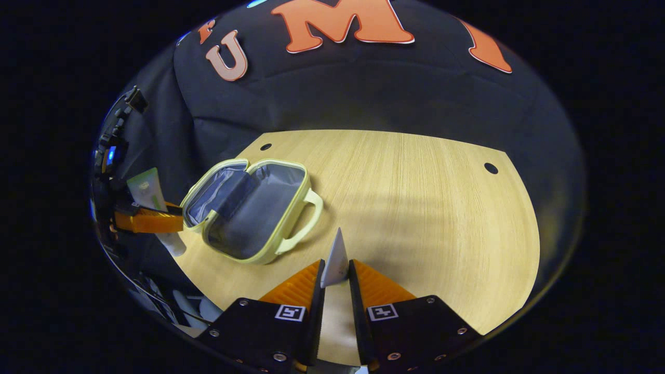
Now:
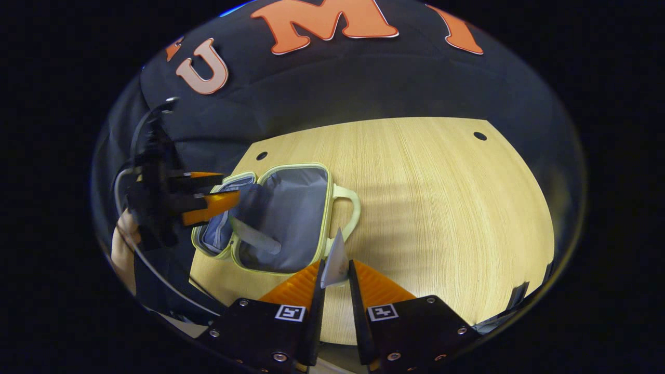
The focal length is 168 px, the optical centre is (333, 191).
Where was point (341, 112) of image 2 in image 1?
[348, 118]
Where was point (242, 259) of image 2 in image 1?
[210, 237]
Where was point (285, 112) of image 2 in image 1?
[295, 109]
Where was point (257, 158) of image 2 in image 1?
[261, 148]
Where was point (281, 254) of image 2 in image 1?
[244, 241]
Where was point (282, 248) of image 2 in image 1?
[246, 236]
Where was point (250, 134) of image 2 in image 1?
[261, 124]
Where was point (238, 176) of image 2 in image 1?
[236, 162]
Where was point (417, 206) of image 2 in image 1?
[386, 229]
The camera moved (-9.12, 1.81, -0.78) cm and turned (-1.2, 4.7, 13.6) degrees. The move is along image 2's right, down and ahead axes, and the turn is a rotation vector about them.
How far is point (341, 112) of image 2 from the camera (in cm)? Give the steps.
In image 1: (348, 118)
Lens distortion: too large to triangulate
Depth: about 54.7 cm
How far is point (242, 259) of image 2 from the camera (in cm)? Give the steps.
In image 1: (210, 237)
Lens distortion: too large to triangulate
Depth: about 30.5 cm
